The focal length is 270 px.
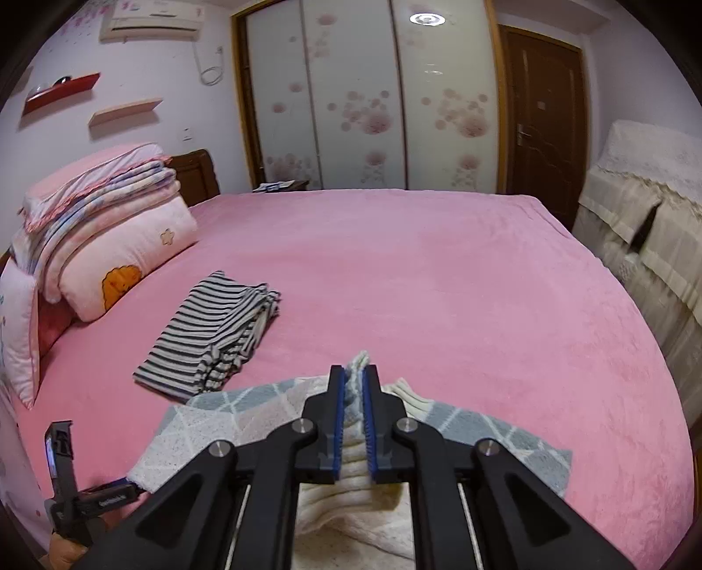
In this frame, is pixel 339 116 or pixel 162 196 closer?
pixel 162 196

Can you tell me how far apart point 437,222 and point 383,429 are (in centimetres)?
89.1

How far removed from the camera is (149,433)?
294 mm

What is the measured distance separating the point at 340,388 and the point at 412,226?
2.697 ft

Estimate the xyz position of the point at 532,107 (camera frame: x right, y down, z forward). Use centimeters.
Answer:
(166.7, -180.2, 156.3)

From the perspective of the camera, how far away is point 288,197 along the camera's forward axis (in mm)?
1401

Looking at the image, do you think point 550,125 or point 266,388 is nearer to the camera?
point 266,388

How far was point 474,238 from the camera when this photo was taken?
2.403 ft

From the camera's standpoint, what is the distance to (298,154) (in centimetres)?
200.8

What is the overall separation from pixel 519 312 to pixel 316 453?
0.492 m

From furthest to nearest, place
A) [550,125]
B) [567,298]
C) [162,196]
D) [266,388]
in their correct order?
1. [550,125]
2. [162,196]
3. [567,298]
4. [266,388]

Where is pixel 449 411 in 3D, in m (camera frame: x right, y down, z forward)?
(0.120, 0.135, 0.297)

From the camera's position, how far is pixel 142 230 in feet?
2.297

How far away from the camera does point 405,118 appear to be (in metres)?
1.587

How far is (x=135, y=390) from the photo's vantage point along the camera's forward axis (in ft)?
1.194

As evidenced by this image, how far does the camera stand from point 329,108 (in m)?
1.690

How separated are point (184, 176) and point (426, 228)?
1.567 m
